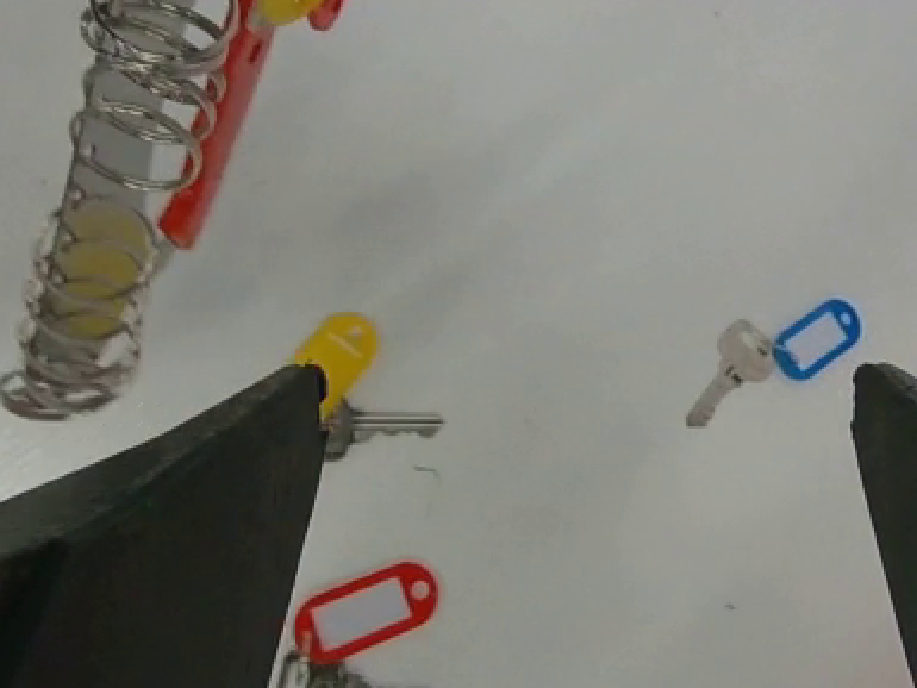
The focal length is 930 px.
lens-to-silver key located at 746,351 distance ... 0.387 m
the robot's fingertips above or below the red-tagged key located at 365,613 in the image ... above
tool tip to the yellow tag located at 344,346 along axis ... 0.110 m
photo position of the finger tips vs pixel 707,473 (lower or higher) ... higher
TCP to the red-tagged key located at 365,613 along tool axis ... 0.027 m
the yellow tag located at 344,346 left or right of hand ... left
